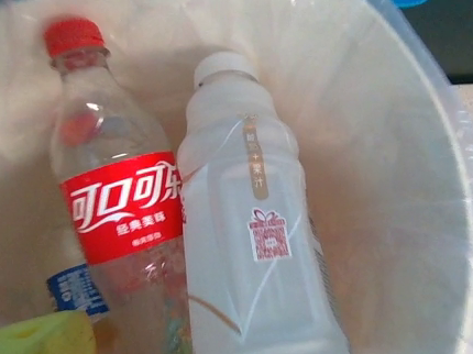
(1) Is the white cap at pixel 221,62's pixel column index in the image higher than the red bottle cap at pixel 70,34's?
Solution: yes
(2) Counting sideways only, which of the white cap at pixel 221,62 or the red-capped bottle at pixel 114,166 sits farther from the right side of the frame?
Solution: the red-capped bottle
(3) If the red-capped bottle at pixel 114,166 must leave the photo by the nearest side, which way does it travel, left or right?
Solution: left
